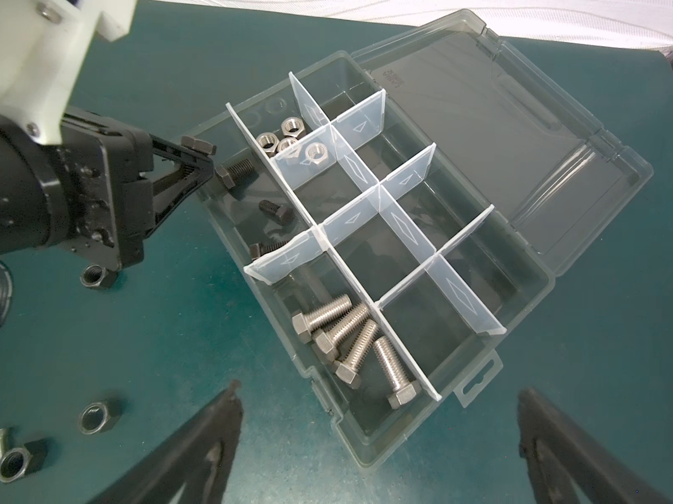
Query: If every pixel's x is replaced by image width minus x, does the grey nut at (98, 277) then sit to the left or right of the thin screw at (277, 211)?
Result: right
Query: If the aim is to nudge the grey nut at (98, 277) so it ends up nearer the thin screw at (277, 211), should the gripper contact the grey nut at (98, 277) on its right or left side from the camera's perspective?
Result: left
